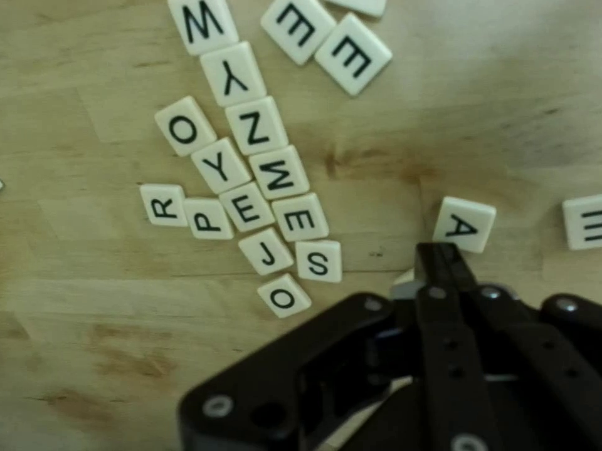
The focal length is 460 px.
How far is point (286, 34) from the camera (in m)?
0.146
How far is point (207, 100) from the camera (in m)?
0.169
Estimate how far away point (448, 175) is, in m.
0.162
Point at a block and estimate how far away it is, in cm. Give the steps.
Location: (465, 224)
Edge pixels: (436, 217), (490, 232)
Span in pixels = √((490 − 436)² + (232 − 217)²) = 56 px
Actual span ≈ 2.0 cm
Depth = focal length × actual span ÷ span in pixels = 460 × 2.0 ÷ 56 = 16.4 cm
